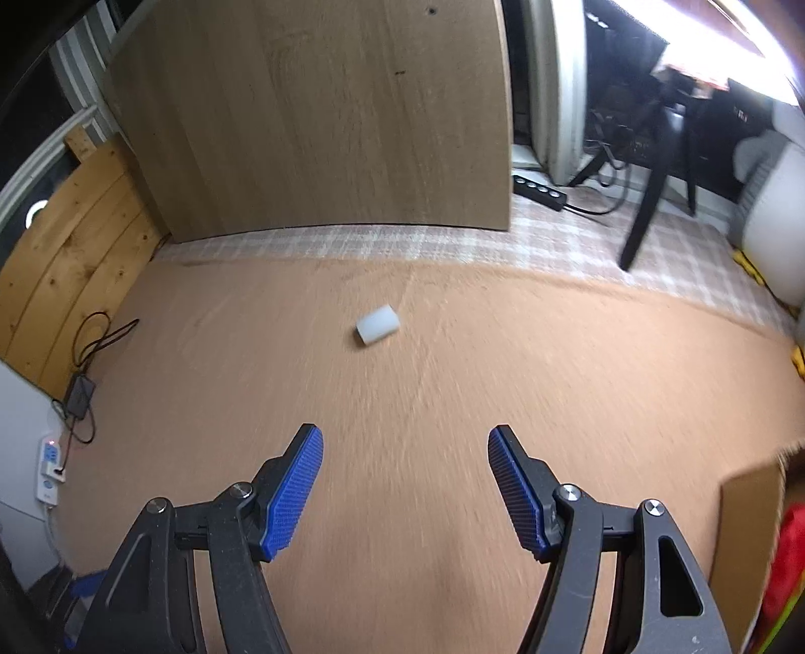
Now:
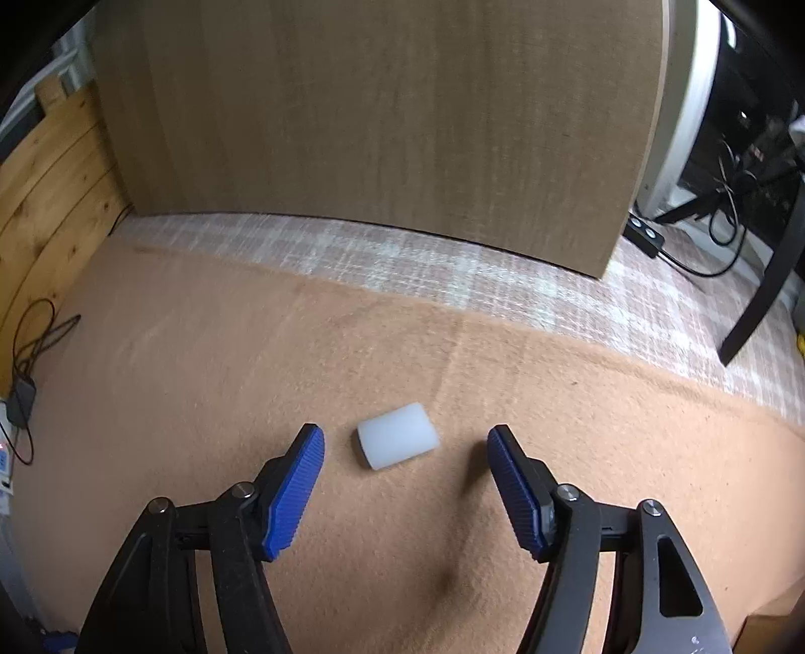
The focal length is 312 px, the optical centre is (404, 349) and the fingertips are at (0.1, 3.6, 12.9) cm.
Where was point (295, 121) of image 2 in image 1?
[299, 156]
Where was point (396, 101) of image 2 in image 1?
[360, 145]
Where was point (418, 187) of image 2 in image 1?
[382, 196]
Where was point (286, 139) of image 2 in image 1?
[297, 173]
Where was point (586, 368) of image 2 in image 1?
[492, 279]
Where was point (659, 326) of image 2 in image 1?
[557, 251]
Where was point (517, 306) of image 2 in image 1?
[449, 254]
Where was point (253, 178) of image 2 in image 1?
[276, 203]
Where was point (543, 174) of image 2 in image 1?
[451, 173]
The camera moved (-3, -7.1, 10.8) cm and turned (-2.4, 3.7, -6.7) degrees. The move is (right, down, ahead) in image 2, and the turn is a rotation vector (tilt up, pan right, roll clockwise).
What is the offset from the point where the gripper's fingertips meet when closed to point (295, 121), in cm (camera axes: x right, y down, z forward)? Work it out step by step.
Match in image 1: (299, 156)
Lens distortion: too large to triangulate
Depth by eye ≈ 17.0 cm
Right of the camera ≈ -7.8 cm
Down from the camera ≈ -16.4 cm
From the fingertips = (right, down, depth) - fingertips = (-7.8, -16.4, 17.0) - (0.1, 3.6, 12.9) = (-7.9, -20.0, 4.1) cm
Between the fingers? no
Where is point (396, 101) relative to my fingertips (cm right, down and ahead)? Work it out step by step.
Match in image 1: (360, 145)
Lens distortion: too large to triangulate
Depth by eye ≈ 14.2 cm
Right of the camera ≈ -0.5 cm
Down from the camera ≈ -14.8 cm
From the fingertips = (right, down, depth) - fingertips = (-0.5, -14.8, 14.2) - (0.1, 3.6, 12.9) = (-0.6, -18.4, 1.3) cm
Between the fingers? no
